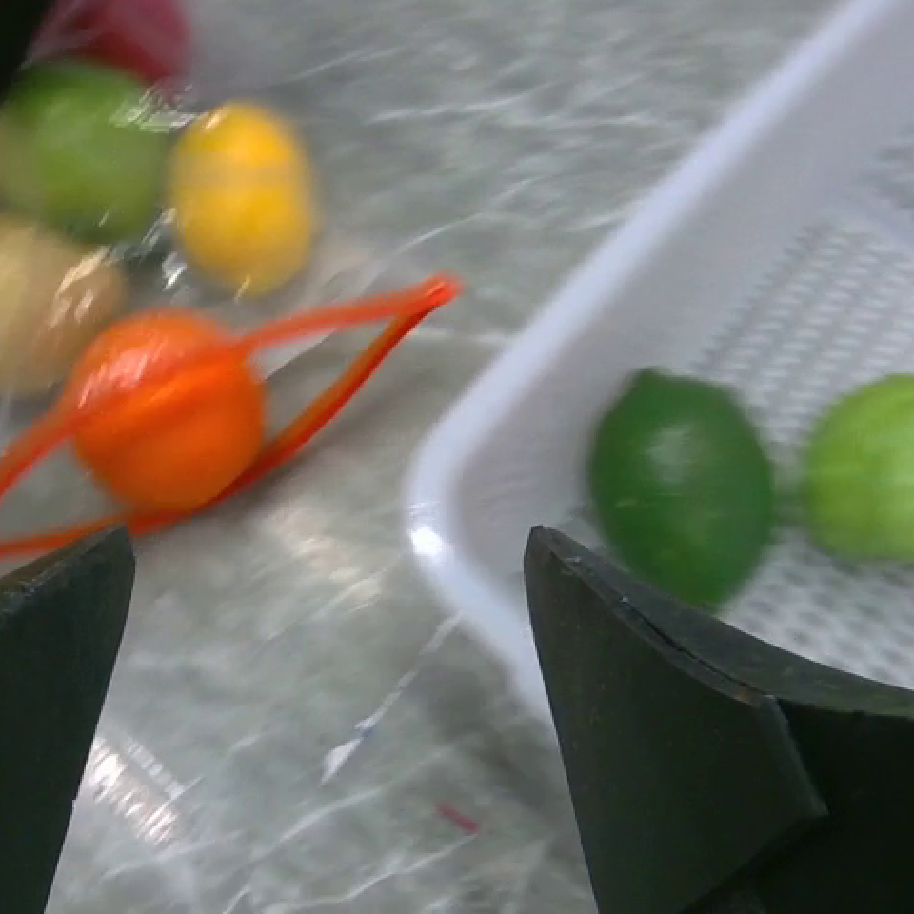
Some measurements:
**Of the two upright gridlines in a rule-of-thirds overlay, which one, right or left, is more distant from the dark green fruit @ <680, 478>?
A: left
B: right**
A

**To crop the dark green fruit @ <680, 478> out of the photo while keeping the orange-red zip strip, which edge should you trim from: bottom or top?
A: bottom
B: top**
A

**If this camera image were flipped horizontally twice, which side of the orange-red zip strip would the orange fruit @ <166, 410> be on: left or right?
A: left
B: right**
A

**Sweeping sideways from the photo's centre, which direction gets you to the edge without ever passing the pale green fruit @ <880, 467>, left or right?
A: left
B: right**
A

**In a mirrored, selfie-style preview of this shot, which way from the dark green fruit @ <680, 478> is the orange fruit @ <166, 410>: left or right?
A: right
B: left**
A

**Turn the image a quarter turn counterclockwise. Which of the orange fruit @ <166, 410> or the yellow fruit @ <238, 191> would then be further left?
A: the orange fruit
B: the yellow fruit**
B

